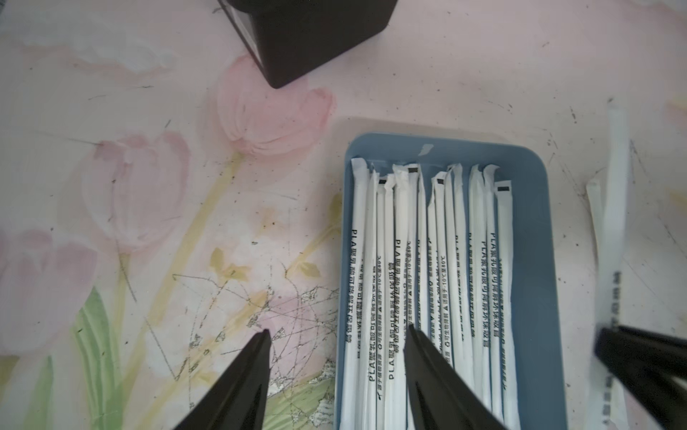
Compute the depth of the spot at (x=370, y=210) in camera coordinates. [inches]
It's 9 in away.
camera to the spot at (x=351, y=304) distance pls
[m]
Roughly 0.21 m from the viewpoint.
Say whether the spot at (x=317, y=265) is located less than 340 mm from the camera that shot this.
yep
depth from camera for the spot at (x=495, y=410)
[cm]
I'd estimate 21 cm.
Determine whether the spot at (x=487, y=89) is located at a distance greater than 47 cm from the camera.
nope
